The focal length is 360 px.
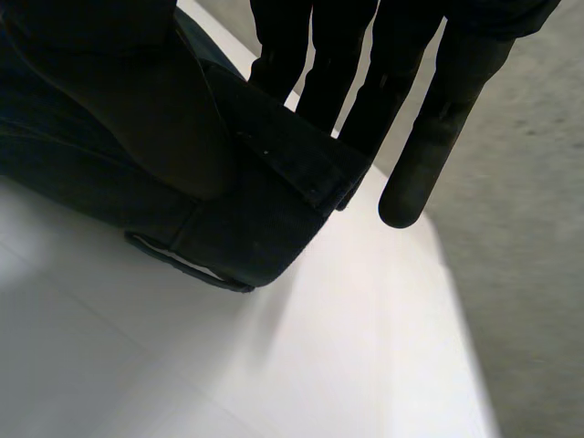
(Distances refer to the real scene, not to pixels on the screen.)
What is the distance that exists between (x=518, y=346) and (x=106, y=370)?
33.64 inches

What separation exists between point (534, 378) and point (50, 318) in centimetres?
95.2

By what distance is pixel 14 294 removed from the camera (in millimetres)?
135

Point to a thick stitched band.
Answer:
(274, 201)

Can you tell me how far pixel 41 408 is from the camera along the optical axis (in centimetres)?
11.8

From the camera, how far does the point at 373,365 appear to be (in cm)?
24.9

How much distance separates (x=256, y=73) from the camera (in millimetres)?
149

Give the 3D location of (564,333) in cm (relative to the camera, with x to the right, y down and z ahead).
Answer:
(55.2, 23.5, 71.3)

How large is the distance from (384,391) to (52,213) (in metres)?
0.222

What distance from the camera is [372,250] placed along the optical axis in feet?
1.231

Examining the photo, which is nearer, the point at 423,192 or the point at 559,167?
the point at 423,192

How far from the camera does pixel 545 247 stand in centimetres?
64.6

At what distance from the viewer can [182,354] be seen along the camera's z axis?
0.163m

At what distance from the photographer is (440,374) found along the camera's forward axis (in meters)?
0.298

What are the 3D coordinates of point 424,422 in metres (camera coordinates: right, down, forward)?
(0.093, 0.140, 0.243)

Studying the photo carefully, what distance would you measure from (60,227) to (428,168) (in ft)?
0.528

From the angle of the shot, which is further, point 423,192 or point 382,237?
point 382,237
